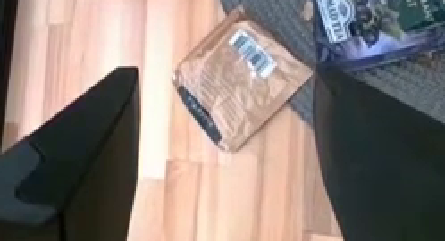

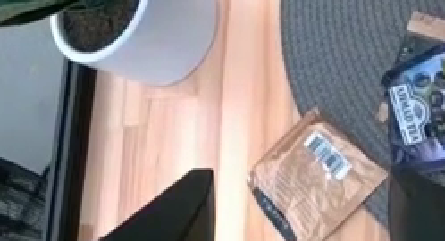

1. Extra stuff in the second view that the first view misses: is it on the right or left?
left
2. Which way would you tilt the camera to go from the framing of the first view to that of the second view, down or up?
up
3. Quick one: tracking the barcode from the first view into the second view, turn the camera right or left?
right
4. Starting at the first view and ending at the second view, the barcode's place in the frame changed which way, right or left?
right
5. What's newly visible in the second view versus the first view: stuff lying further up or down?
up
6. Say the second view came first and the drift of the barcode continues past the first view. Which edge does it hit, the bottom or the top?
the top
